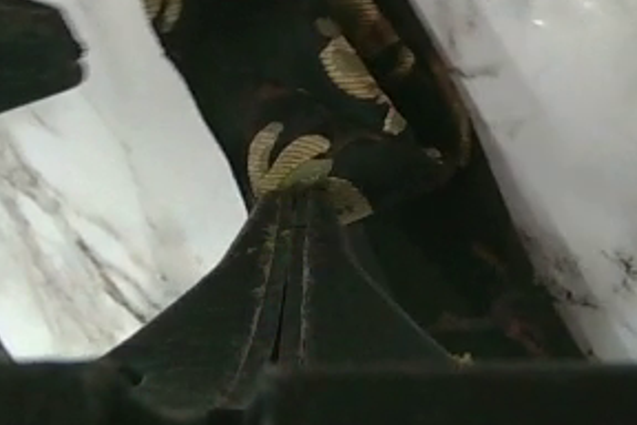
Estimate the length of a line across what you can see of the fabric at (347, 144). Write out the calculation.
True size ≈ 4.3 cm
Endpoints: (245, 200), (456, 87)
Apparent size = √((456 - 245)² + (200 - 87)²) = 239 px
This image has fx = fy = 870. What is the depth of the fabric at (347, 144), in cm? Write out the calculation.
Depth = focal length × true size / apparent size = 870 × 4.3 / 239 = 15.7 cm
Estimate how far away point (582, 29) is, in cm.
14.6
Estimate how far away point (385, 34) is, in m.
0.151
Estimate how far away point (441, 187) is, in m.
0.152
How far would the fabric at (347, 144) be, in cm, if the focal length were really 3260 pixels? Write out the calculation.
Depth = focal length × true size / apparent size = 3260 × 4.3 / 239 = 58.7 cm
